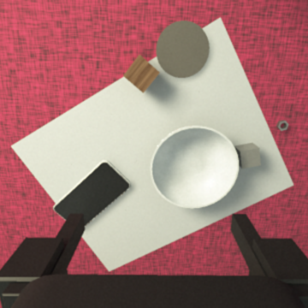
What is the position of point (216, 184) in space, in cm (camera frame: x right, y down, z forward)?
(11.5, 5.5, 46.3)

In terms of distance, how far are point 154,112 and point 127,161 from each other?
0.10m

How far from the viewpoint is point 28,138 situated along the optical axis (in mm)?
458

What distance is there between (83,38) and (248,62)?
27.2 cm

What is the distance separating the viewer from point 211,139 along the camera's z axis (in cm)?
44.2

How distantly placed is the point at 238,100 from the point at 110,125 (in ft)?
0.74

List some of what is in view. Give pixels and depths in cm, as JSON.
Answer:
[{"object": "coaster", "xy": [182, 49], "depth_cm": 40.6}, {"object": "cube", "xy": [141, 74], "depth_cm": 38.4}, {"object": "block", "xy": [248, 155], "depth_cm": 43.3}, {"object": "nut", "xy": [285, 125], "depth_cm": 44.6}, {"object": "bowl", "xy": [194, 167], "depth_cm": 47.1}, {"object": "phone", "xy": [93, 193], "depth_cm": 48.4}]

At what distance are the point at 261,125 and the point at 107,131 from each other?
0.28 meters

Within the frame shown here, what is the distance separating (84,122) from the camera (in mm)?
448

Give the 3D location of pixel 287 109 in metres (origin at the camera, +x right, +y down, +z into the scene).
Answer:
(0.233, -0.079, 0.441)

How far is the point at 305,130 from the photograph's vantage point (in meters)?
0.45

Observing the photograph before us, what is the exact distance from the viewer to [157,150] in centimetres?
42.9

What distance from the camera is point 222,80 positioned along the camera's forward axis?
1.395 feet

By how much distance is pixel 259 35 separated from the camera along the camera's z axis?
403 mm

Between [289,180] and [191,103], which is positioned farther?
[289,180]

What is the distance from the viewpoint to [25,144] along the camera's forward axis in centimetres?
46.2
